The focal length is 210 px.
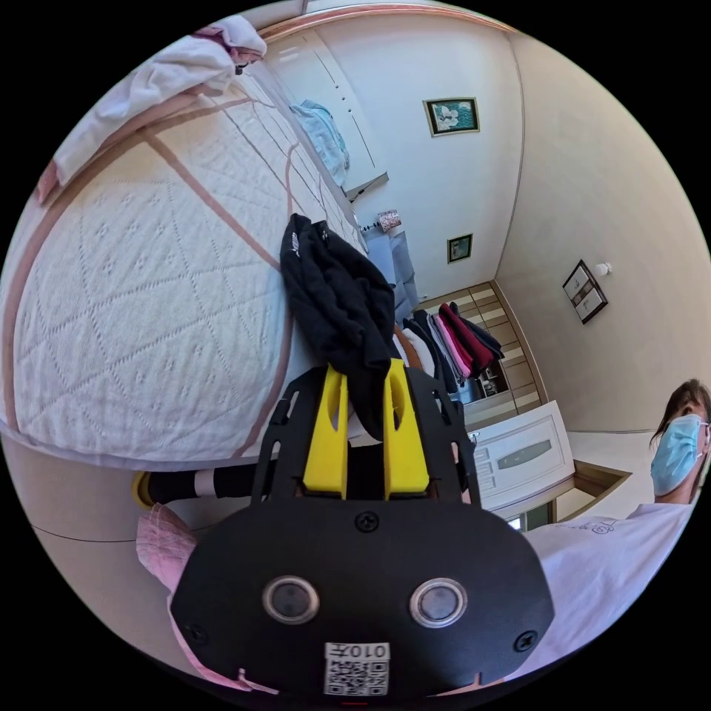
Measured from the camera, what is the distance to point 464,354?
0.790 meters

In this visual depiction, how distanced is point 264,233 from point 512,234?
4.124 meters

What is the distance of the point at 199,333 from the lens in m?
0.100

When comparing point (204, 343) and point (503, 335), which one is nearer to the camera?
point (204, 343)

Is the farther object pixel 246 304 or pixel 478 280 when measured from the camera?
pixel 478 280

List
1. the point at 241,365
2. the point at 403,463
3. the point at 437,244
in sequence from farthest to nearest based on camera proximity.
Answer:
the point at 437,244, the point at 241,365, the point at 403,463

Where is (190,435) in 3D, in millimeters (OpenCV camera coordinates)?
(-114, 49, 108)

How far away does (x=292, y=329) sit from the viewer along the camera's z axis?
18.3 centimetres

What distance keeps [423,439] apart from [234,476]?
470mm

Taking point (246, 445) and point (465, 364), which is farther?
point (465, 364)

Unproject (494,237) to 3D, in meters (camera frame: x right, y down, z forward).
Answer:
(2.318, -2.134, 2.734)

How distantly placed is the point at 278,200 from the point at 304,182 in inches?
11.53

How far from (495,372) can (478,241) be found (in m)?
2.413

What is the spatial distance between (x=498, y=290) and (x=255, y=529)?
199.17 inches

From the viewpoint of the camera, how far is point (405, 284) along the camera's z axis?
3.220 m

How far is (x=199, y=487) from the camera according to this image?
33.7cm

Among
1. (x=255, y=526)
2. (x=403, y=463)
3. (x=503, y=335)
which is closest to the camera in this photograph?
(x=255, y=526)

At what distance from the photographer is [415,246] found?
2.847m

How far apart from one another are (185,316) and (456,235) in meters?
3.627

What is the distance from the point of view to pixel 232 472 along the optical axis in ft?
1.207

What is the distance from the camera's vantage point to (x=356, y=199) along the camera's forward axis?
6.496 feet

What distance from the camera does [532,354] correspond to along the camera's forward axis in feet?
10.445

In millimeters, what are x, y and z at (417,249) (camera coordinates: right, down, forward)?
(908, -1749, 2909)
